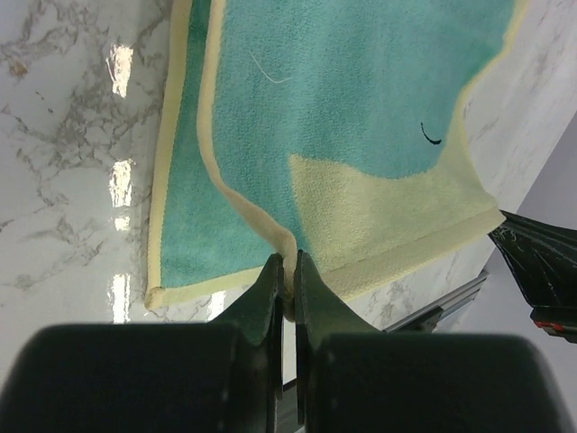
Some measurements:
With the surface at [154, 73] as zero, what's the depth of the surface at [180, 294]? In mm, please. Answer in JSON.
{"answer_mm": 72}
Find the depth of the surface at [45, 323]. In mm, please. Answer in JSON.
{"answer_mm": 171}
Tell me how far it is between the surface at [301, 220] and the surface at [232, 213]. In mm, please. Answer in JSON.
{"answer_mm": 48}
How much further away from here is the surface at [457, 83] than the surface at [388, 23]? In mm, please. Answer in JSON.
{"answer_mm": 66}
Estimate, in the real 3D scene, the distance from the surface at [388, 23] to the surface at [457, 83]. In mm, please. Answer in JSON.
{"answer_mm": 96}
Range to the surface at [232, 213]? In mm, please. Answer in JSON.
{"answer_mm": 207}
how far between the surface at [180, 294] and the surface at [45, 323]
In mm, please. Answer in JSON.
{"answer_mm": 70}
